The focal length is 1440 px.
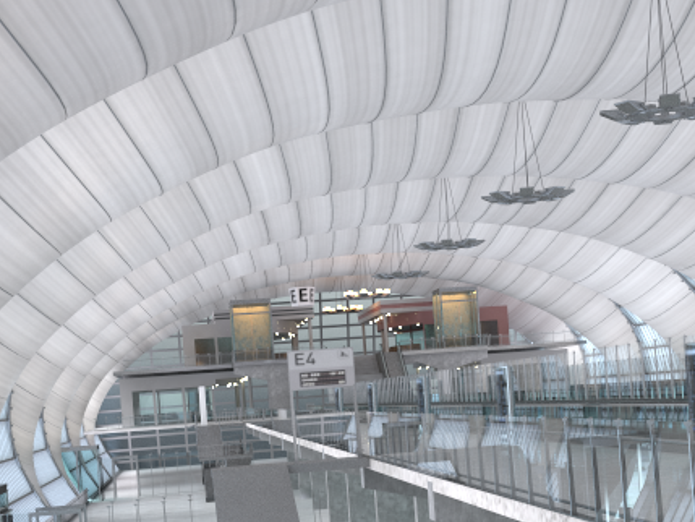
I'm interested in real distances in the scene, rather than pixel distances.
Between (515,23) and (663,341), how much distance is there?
1864 centimetres

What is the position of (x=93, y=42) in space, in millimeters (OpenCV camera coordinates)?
(-5049, -4318, 29720)

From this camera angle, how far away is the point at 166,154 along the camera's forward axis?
4756 cm

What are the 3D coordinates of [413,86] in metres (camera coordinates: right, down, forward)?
(2.28, -5.87, 49.32)

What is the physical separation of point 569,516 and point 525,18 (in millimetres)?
33244

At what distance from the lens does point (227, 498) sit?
30.7 meters

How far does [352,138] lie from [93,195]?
19.4 m

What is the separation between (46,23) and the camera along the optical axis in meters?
28.4

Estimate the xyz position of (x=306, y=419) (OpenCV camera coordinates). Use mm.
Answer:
(-1382, 5429, 49308)

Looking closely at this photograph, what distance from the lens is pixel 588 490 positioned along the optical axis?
14.4m

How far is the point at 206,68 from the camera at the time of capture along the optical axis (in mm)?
44805

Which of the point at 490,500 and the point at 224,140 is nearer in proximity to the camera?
the point at 490,500

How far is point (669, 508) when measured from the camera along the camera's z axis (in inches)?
468

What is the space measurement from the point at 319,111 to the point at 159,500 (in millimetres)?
16490

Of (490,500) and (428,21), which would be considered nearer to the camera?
(490,500)

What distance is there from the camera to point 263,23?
34.0 metres

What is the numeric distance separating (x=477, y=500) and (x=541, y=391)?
853 inches

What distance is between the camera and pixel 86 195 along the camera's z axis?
155 feet

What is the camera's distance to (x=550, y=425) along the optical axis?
15829mm

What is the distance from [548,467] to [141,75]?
1947 cm
